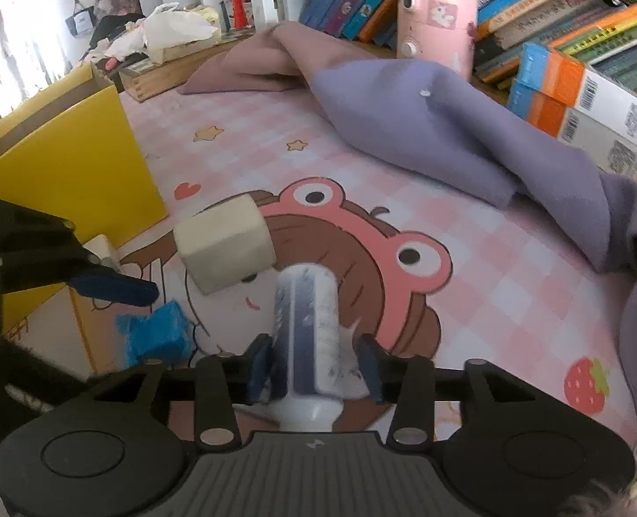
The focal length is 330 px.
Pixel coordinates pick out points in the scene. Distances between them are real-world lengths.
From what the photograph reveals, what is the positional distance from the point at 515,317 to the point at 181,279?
216 millimetres

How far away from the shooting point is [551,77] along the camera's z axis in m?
0.194

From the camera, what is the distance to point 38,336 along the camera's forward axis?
179 millimetres

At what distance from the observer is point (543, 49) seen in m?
0.184

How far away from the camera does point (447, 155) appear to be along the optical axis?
0.761 feet

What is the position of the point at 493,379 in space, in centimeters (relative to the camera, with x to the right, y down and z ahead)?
(4.7, 3.2, 7.5)

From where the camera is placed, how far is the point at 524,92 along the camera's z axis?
22.7 cm

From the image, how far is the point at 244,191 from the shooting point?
0.260 m

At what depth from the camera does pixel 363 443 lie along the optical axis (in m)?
0.055

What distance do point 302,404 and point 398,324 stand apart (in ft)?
0.288

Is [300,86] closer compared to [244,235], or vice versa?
[244,235]

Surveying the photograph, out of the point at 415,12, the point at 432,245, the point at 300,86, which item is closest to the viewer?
the point at 432,245

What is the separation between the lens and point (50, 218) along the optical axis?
5.28 inches

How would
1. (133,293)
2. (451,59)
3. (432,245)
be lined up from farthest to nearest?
(451,59) > (432,245) > (133,293)

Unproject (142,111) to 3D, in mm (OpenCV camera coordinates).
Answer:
(-269, -227, 415)

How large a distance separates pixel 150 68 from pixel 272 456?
57.8 cm

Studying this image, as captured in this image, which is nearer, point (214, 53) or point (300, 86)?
point (300, 86)

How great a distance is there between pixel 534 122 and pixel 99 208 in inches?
14.74

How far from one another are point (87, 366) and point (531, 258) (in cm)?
31.0

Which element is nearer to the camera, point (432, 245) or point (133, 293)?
point (133, 293)

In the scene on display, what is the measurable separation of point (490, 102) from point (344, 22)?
1.061 feet

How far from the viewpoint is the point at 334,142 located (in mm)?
298

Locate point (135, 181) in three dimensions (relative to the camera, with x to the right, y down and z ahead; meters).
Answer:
(-0.134, -0.057, 0.210)
